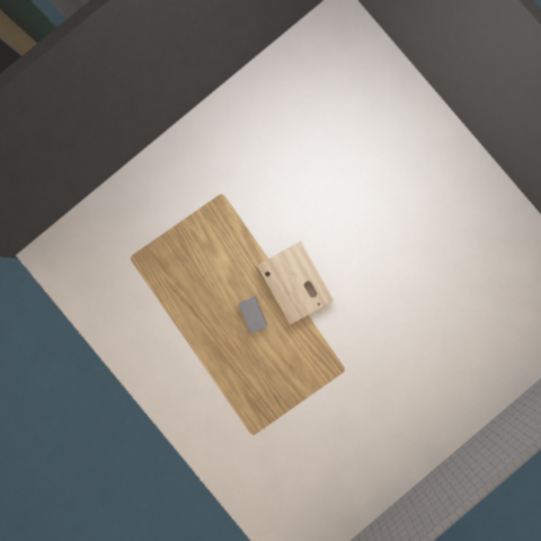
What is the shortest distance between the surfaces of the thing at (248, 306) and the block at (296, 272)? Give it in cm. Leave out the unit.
4.8
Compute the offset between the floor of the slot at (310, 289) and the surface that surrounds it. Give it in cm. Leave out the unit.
3.8
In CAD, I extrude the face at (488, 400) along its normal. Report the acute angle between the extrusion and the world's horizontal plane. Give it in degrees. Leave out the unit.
90
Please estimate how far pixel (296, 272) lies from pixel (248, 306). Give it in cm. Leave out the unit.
15.9
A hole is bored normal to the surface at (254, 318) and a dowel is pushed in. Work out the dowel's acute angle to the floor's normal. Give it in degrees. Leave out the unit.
0
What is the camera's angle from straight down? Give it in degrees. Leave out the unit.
4
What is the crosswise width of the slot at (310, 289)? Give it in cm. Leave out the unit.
2.2
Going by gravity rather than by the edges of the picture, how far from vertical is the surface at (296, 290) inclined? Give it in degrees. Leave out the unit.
82
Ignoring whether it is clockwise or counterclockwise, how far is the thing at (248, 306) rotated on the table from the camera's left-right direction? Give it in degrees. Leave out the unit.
67
